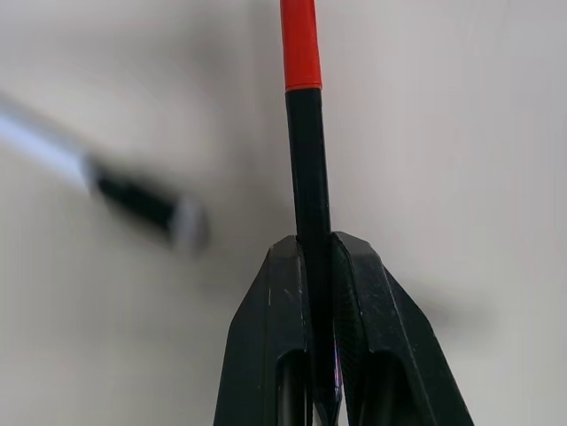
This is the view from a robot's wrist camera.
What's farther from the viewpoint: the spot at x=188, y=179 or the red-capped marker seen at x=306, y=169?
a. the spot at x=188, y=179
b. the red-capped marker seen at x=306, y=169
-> a
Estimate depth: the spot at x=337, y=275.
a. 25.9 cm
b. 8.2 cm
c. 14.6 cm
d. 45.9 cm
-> b
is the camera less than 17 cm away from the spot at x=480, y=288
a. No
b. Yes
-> b
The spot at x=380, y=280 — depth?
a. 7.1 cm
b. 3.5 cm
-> a
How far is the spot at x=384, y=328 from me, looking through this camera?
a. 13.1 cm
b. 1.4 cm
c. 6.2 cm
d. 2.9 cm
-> c
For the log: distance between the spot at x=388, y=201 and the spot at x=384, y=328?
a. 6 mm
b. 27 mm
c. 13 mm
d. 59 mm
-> d
